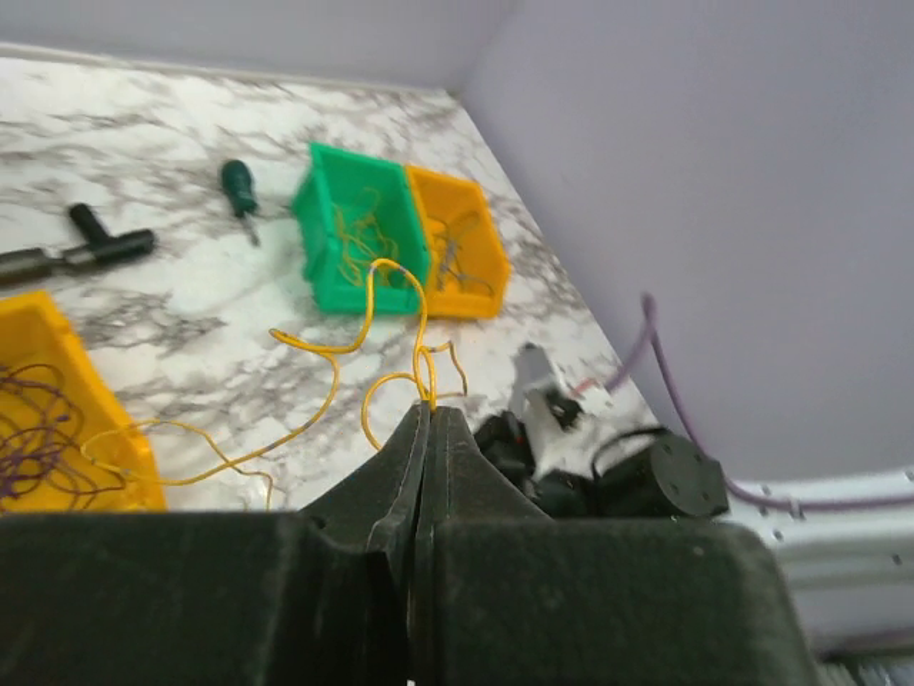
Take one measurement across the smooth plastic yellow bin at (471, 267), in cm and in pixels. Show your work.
True size ≈ 18.5 cm
Opposite edges: (451, 178), (473, 318)
Apparent size = sqrt((473 - 451)^2 + (318 - 178)^2) = 142 px
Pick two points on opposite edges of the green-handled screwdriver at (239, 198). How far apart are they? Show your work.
True size ≈ 7.6 cm
Opposite edges: (232, 161), (247, 232)
Apparent size = sqrt((247 - 232)^2 + (232 - 161)^2) = 73 px
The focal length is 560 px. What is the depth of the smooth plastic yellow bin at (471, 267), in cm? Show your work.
Distance from the camera = focal length * true size / apparent size = 560 * 18.5 / 142 = 73.0 cm
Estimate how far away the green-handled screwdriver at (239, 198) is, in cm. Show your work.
Distance from the camera = focal length * true size / apparent size = 560 * 7.6 / 73 = 58.3 cm
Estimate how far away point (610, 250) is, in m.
0.875
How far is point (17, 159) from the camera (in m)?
0.498
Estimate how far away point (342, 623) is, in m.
0.052
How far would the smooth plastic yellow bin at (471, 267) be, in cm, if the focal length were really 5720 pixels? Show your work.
Distance from the camera = focal length * true size / apparent size = 5720 * 18.5 / 142 = 745.2 cm
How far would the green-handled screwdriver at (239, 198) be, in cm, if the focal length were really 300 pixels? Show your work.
Distance from the camera = focal length * true size / apparent size = 300 * 7.6 / 73 = 31.2 cm
